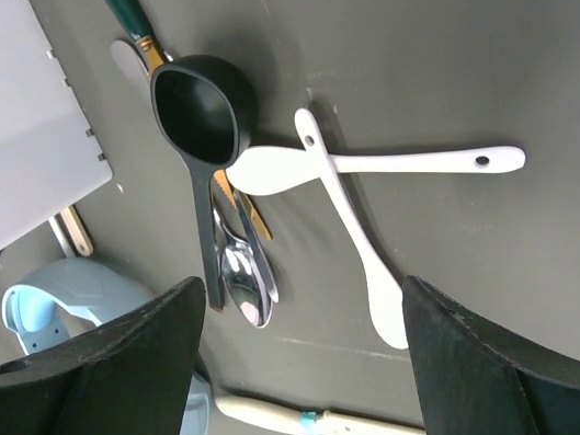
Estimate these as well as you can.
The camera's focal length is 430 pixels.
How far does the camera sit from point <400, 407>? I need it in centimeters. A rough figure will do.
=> 26 cm
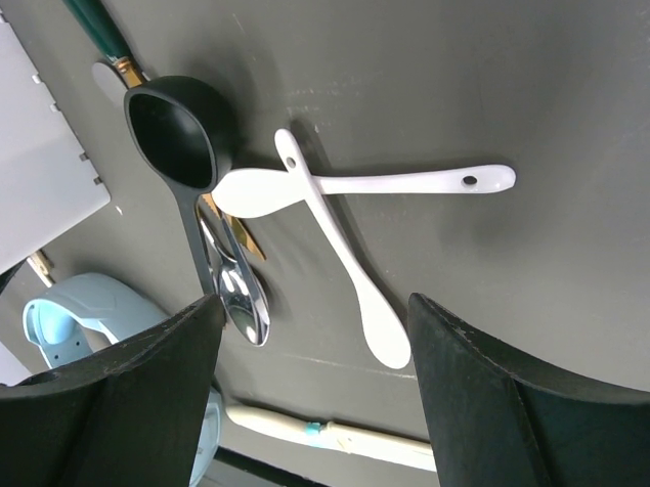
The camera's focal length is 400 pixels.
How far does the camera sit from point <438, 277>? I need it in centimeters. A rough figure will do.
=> 17 cm
